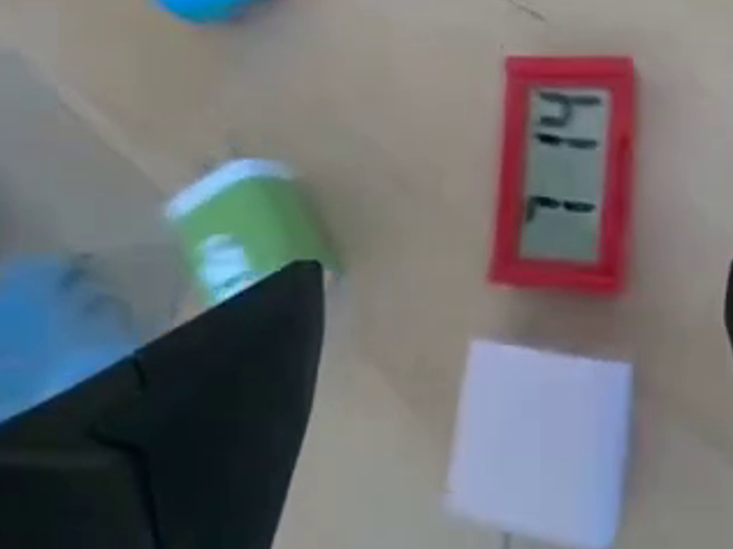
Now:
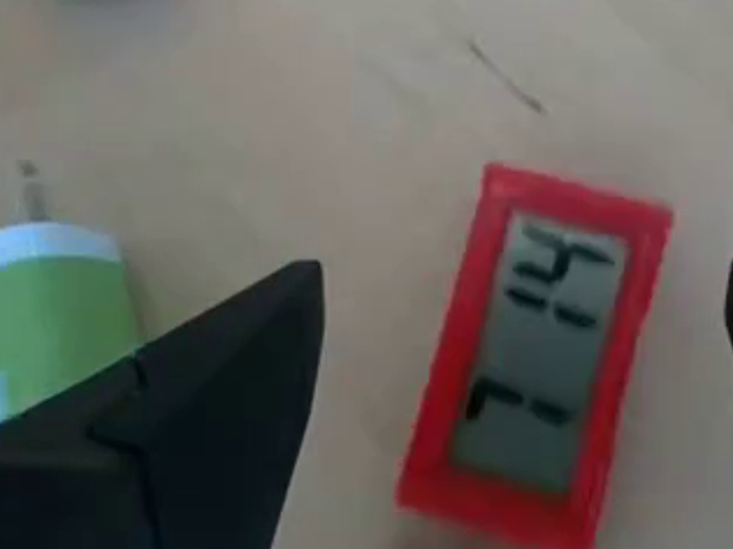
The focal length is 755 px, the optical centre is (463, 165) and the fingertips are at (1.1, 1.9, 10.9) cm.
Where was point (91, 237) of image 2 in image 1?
[274, 164]
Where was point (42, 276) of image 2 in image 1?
[253, 187]
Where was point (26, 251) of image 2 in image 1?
[240, 175]
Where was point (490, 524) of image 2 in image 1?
[552, 285]
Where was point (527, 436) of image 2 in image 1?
[567, 225]
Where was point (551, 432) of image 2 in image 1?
[583, 217]
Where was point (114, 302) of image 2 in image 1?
[296, 201]
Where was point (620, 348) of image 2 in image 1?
[617, 155]
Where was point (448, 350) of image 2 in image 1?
[505, 183]
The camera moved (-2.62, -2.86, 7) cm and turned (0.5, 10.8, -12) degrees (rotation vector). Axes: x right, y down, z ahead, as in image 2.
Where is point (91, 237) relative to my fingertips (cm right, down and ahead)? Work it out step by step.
In image 1: (274, 164)
Lens distortion: small
With the camera's turn undone = (274, 164) rotated by (-0.5, -10.8, 12) degrees = (118, 113)
Disparity in y = 113 - 237 = -124 px
Pixels from centre = 113 - 165 = -52 px
Depth = (focal length * move down - pixels from centre * move ahead) / disparity = (755 * (-2.86) - (-52) * 7) / (-124) = (-2159.3 - (-364)) / (-124) = -1795.3 / (-124) = 14.5 cm
Right of the camera = (x - centre x) * depth / focal length = (91 - 463) * 14.5 / 755 = -7.1 cm
Down from the camera = (y - centre y) * depth / focal length = (237 - 165) * 14.5 / 755 = 1.4 cm
From the fingertips = (right, down, depth) - fingertips = (-7.1, 1.4, 14.5) - (1.1, 1.9, 10.9) = (-8.2, -0.5, 3.6) cm
Between the fingers? no
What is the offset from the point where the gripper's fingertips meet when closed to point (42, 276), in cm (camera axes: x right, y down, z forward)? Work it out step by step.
In image 1: (253, 187)
Lens distortion: small
With the camera's turn undone = (253, 187) rotated by (-0.5, -10.8, 12) degrees = (89, 132)
Disparity in y = 132 - 276 = -144 px
Pixels from centre = 132 - 165 = -33 px
Depth = (focal length * move down - pixels from centre * move ahead) / disparity = (755 * (-2.86) - (-33) * 7) / (-144) = (-2159.3 - (-231)) / (-144) = -1928.3 / (-144) = 13.4 cm
Right of the camera = (x - centre x) * depth / focal length = (42 - 463) * 13.4 / 755 = -7.5 cm
Down from the camera = (y - centre y) * depth / focal length = (276 - 165) * 13.4 / 755 = 2.0 cm
From the fingertips = (right, down, depth) - fingertips = (-7.5, 2.0, 13.4) - (1.1, 1.9, 10.9) = (-8.6, 0.1, 2.5) cm
Between the fingers? no
